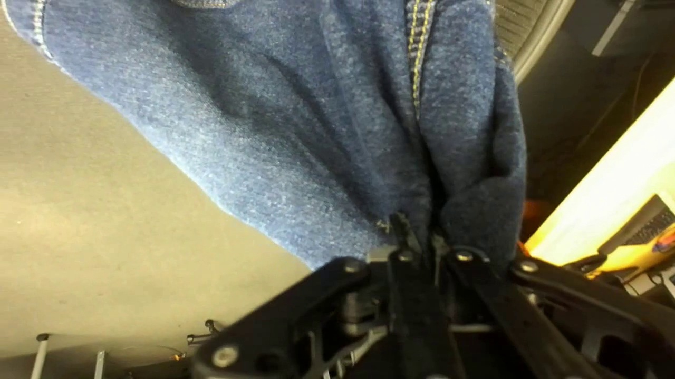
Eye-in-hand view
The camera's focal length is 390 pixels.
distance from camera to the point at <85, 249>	209.4 centimeters
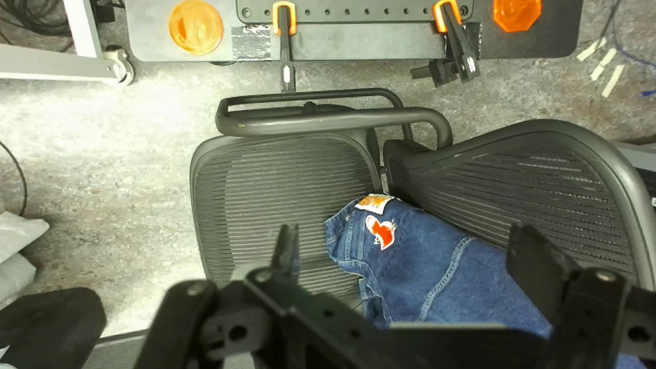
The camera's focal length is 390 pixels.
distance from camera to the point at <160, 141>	134.7 centimeters
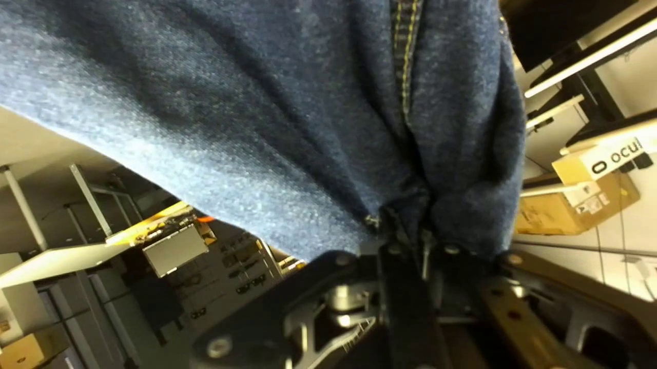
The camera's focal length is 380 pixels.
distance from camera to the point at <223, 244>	538.2 centimeters
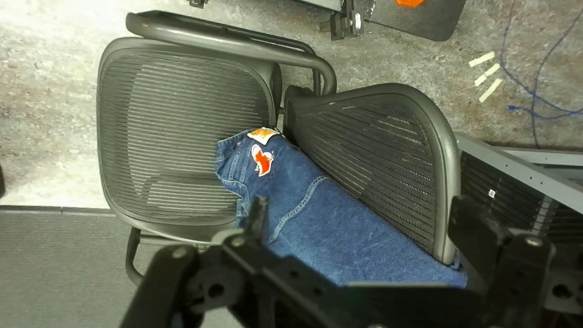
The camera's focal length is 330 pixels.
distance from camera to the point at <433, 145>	40.9 centimeters
